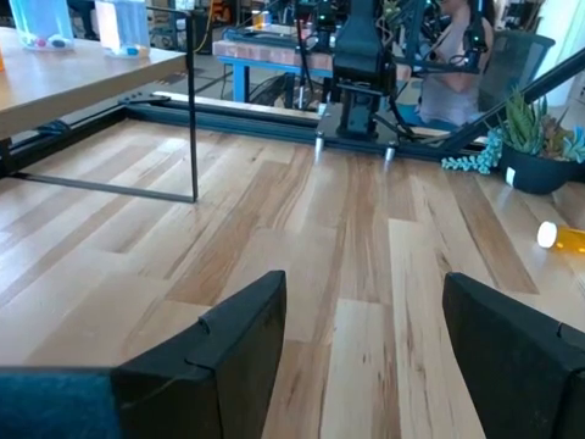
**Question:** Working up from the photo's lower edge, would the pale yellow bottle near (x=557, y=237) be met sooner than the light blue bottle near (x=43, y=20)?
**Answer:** yes

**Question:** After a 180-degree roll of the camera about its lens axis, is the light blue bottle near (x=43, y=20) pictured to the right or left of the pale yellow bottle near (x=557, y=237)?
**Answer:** right

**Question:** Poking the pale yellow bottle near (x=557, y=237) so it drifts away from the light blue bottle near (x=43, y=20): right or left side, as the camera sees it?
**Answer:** left

